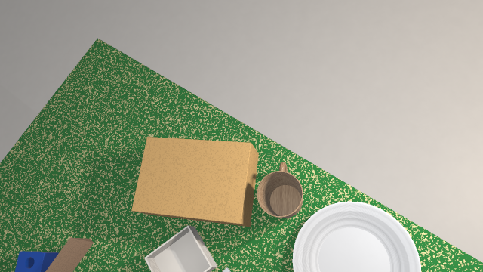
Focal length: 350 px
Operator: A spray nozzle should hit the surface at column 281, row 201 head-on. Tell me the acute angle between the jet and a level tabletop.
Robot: roughly 90°
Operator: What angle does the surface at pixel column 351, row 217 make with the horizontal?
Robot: roughly 25°
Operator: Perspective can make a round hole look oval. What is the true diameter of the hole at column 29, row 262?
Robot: roughly 1.0 inches
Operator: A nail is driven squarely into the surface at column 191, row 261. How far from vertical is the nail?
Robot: roughly 0°
